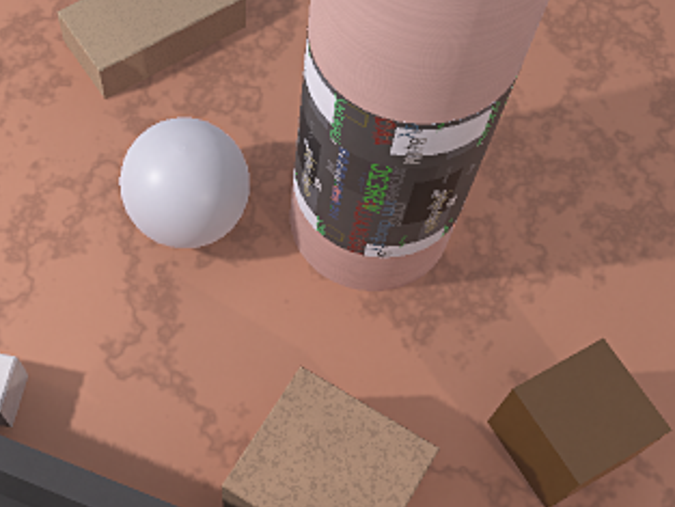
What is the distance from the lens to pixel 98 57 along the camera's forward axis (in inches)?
21.77

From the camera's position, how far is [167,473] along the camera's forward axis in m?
0.478

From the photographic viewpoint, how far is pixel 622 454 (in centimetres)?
45.1

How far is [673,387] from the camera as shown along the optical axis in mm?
524

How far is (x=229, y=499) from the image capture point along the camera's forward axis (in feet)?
1.454

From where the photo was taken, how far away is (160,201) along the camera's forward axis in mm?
484

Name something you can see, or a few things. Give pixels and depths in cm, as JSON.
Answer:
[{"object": "box", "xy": [152, 18], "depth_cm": 56.8}, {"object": "block", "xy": [576, 423], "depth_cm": 45.5}]
